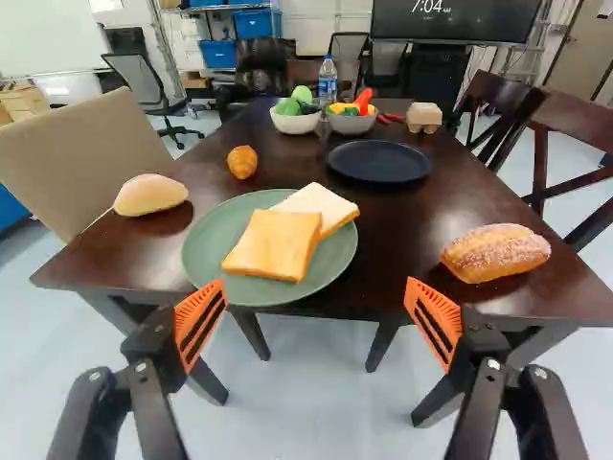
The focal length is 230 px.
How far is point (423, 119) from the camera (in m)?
0.699
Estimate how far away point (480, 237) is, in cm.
27.9
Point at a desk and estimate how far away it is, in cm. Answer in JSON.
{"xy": [402, 225], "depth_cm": 37.6}
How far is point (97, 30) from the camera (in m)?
2.839
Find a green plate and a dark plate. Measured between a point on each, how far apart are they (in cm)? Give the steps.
Green plate: pixel (199, 250), depth ≈ 31.2 cm
Dark plate: pixel (378, 161), depth ≈ 56.0 cm
Gap across the image ≈ 37.6 cm
Depth gap = 56.0 - 31.2 = 24.8 cm
Total distance = √(gap across the image² + depth gap²) = √(37.6² + 24.8²) = 45.0 cm
